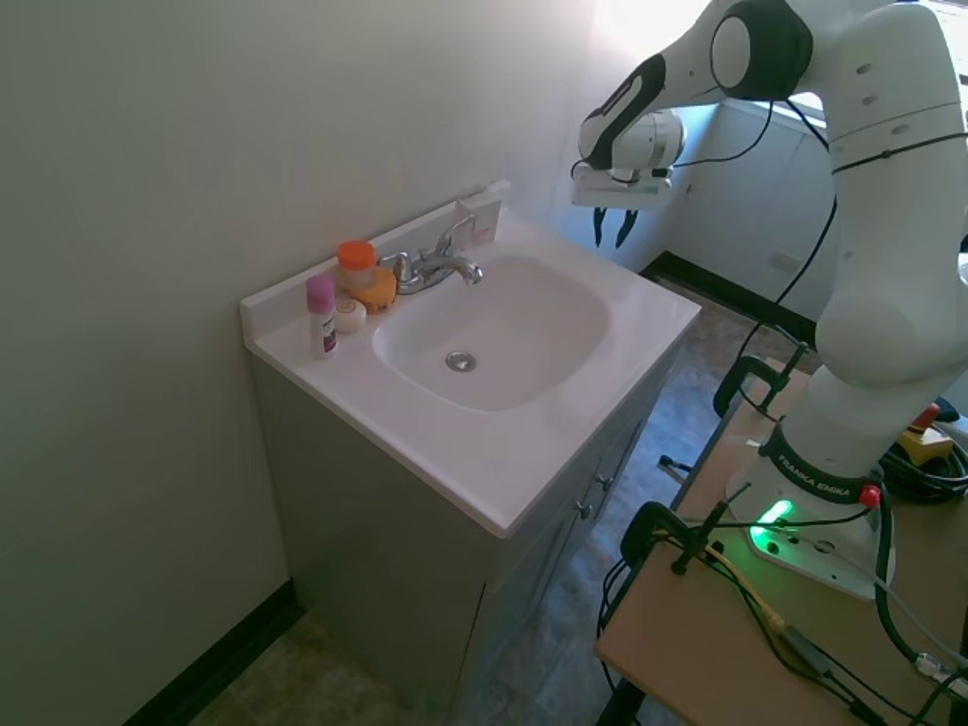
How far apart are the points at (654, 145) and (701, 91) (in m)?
0.181
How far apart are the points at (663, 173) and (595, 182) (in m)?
0.128
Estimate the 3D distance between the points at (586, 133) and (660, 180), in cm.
22.9
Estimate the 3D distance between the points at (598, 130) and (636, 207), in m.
0.269
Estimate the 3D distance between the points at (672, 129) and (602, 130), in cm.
12.6
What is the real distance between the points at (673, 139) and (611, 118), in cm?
13.2
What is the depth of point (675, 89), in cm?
82.8
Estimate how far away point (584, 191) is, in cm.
118.5
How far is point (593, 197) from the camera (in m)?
1.193
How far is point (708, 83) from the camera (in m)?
0.801
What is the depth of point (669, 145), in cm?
100.2
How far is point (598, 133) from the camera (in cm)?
97.5
